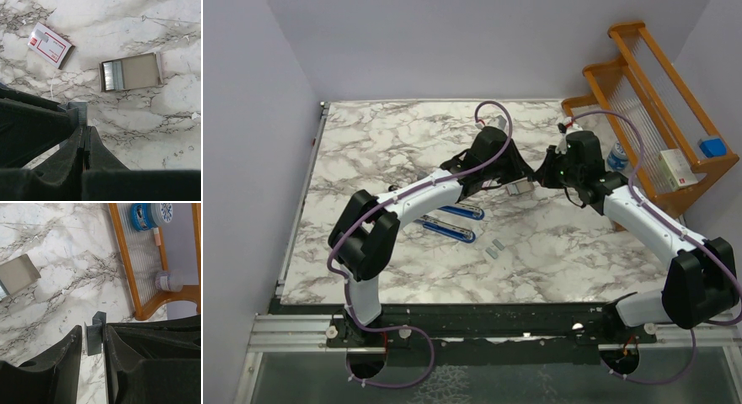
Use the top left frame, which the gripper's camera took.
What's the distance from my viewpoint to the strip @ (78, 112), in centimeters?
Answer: That's 14.2 cm.
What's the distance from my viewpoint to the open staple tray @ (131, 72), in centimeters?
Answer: That's 28.7 cm.
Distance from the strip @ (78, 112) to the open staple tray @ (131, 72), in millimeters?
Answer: Best guess: 161 mm.
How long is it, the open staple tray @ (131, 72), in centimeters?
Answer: Probably 7.7 cm.
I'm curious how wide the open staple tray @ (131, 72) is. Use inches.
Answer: It's about 1.6 in across.
